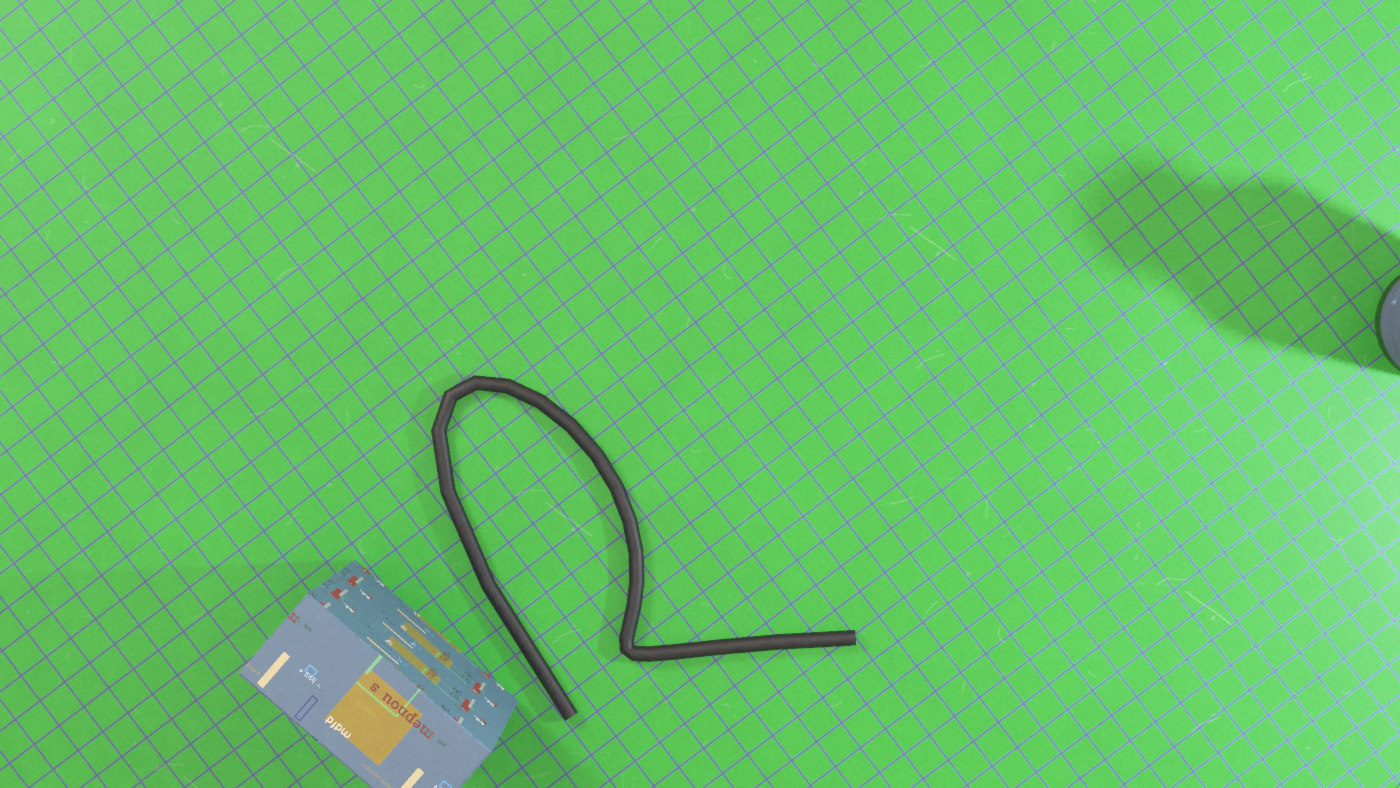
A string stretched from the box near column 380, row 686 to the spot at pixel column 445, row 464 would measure 0.19 metres.
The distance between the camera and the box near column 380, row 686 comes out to 1.46 metres.
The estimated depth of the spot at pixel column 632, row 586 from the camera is 1.63 metres.
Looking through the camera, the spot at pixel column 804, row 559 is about 1.64 metres away.
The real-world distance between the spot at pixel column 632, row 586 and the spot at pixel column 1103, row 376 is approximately 0.21 metres.
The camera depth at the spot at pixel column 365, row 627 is 1.49 metres.
